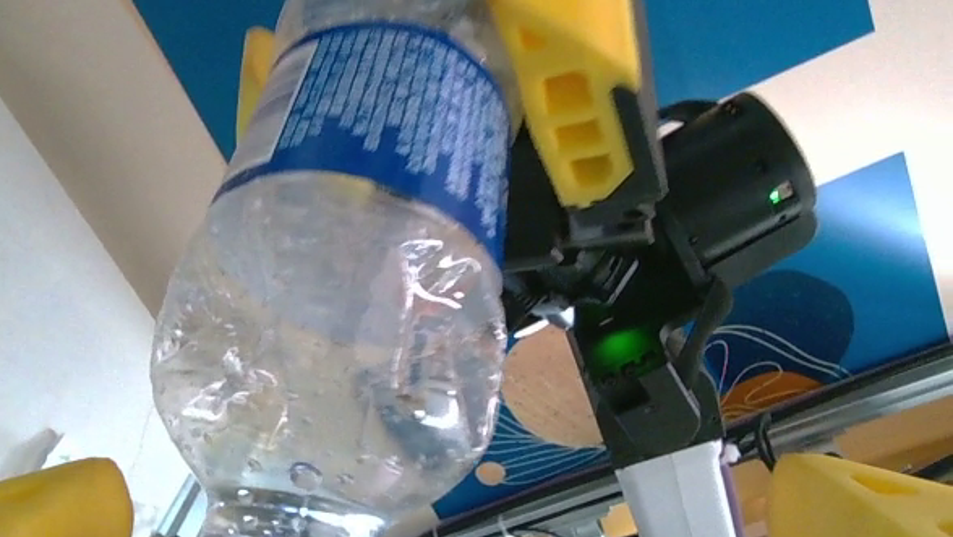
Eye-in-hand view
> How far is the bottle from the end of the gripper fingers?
That's about 1.1 inches.
